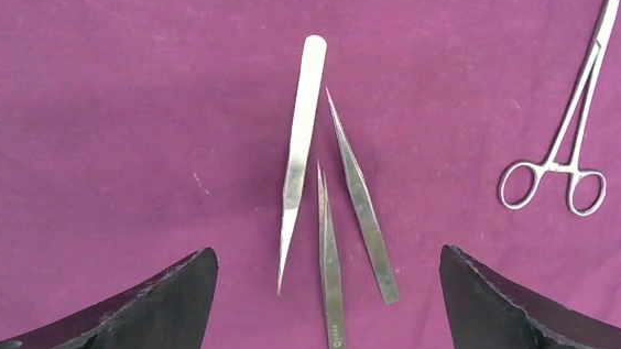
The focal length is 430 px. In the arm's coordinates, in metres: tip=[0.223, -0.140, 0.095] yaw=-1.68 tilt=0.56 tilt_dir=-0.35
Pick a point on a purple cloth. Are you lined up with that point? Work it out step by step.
Purple cloth: pixel (151, 35)
Going straight down, the gripper lands at: (312, 183)
Offset right in the image ≈ -0.070 m
Offset up in the image ≈ 0.073 m
Image right, in the arm's axes = (cos(yaw), sin(yaw)) = (cos(-1.68), sin(-1.68)) = (-0.109, -0.994)
Image up, in the arm's axes = (-sin(yaw), cos(yaw)) = (0.994, -0.109)
Move = offset right × image right + offset up × image up = -0.070 × (-0.109, -0.994) + 0.073 × (0.994, -0.109) = (0.080, 0.062) m
Goal = tip + move = (0.223, -0.140) + (0.080, 0.062) = (0.303, -0.078) m
Distance to move = √(0.080² + 0.062²) = 0.101 m
Lined up (within 0.02 m)? 0.101 ≥ 0.02, so no
